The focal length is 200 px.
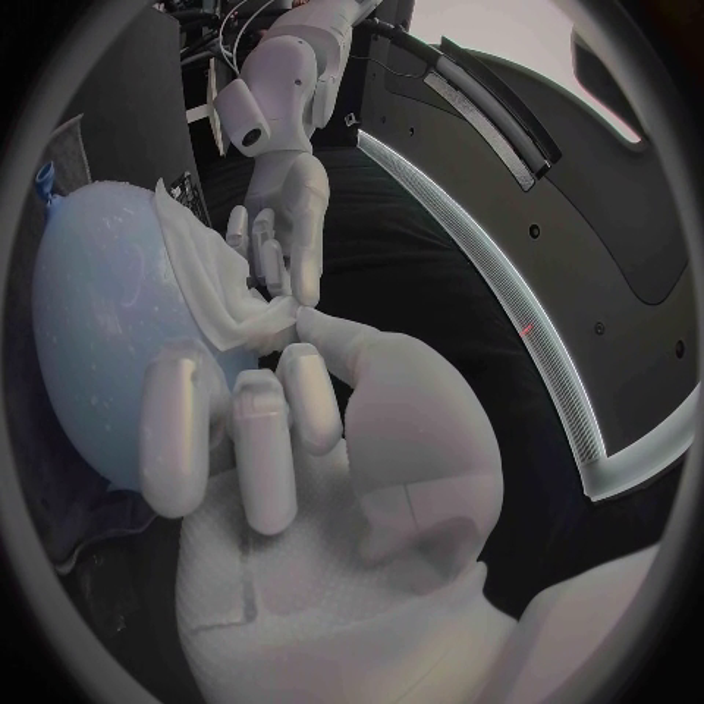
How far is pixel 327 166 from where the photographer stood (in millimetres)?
1478
